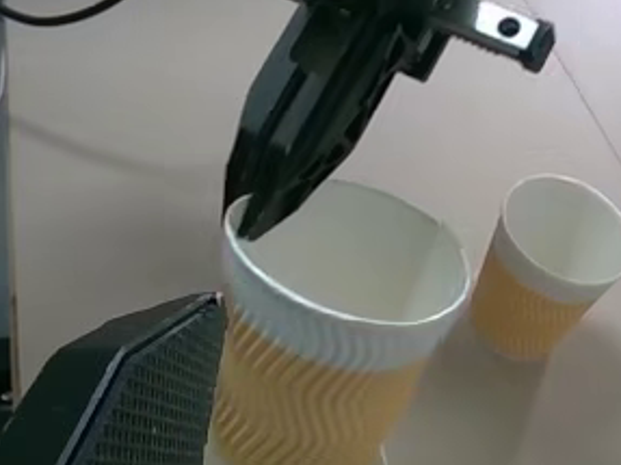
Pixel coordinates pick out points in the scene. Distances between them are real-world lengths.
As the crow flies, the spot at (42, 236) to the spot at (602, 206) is eleven inches.
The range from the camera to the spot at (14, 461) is three inches.
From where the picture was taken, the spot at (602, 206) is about seventeen inches away.
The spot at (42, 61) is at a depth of twenty-one inches.
